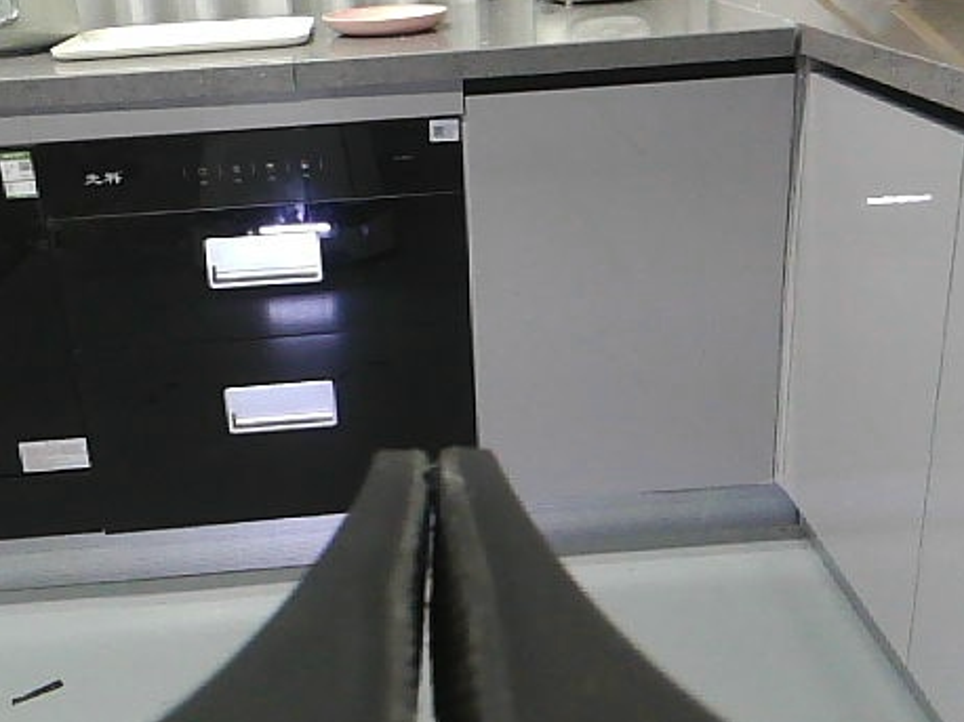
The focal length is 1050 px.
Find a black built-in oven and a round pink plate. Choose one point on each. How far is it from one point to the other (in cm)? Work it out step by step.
Black built-in oven: at (264, 283), depth ≈ 150.3 cm
Round pink plate: at (382, 19), depth ≈ 153.7 cm
Gap in the image plane ≈ 42.1 cm
Depth gap = 153.7 - 150.3 = 3.4 cm
Total distance = √(gap in the image plane² + depth gap²) = √(42.1² + 3.4²) = 42.2 cm
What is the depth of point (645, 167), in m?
1.456
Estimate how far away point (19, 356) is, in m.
1.520
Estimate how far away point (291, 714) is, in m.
0.068
